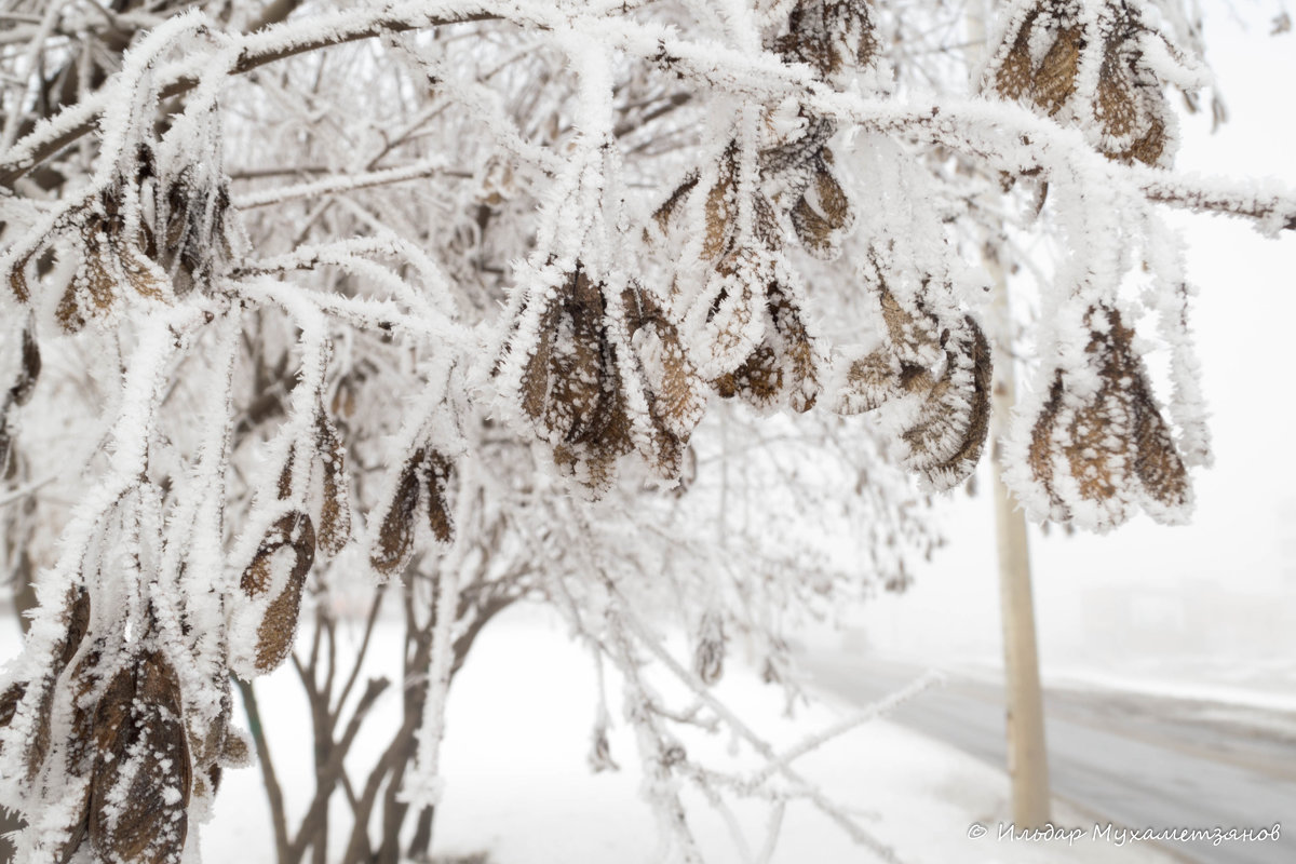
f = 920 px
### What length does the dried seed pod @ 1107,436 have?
0.034 m

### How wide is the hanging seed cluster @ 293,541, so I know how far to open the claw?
0.017 m

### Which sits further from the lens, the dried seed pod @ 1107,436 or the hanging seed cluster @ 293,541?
The hanging seed cluster

